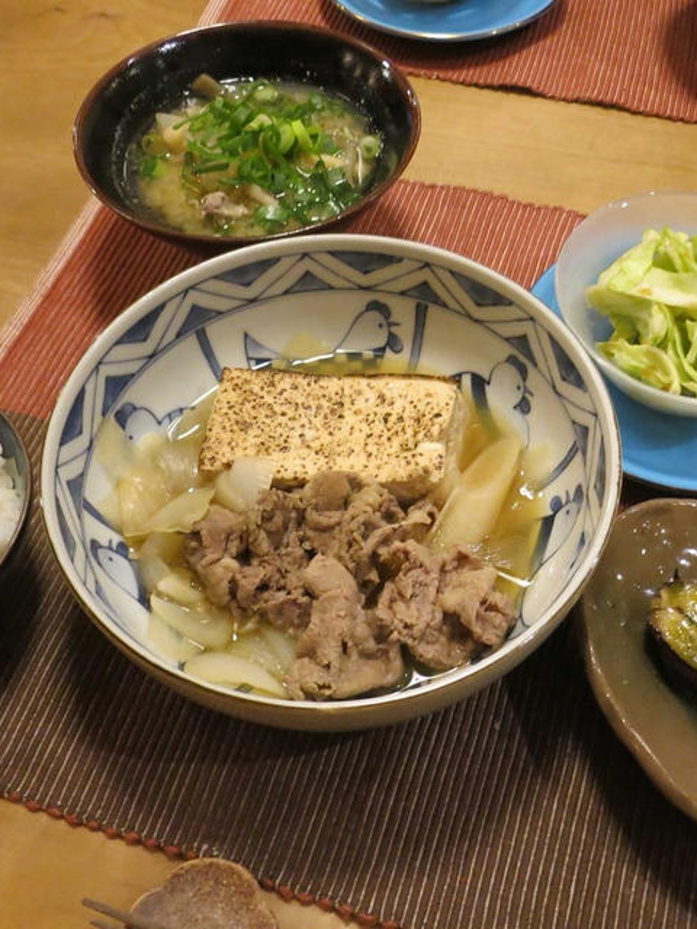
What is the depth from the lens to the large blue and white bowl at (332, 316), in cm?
37.7
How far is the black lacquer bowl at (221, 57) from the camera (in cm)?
46.5
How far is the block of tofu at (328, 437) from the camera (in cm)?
38.4
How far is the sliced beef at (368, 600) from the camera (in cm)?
34.2
